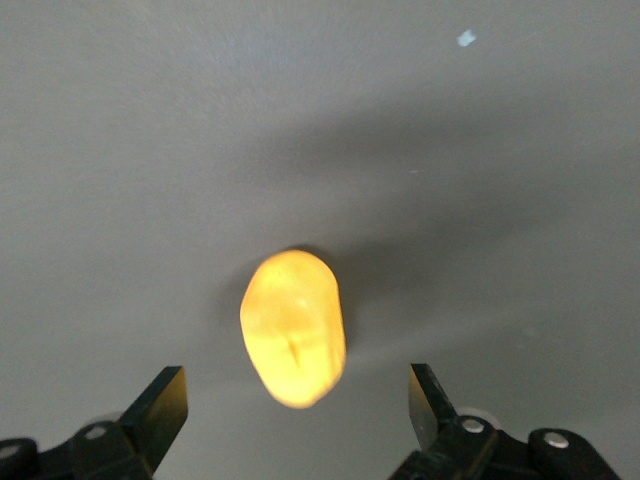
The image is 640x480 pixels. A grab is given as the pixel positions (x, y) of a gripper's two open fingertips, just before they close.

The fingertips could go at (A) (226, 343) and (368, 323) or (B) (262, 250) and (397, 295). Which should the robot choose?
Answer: A

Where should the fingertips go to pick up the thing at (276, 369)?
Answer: [[229, 324], [359, 311]]

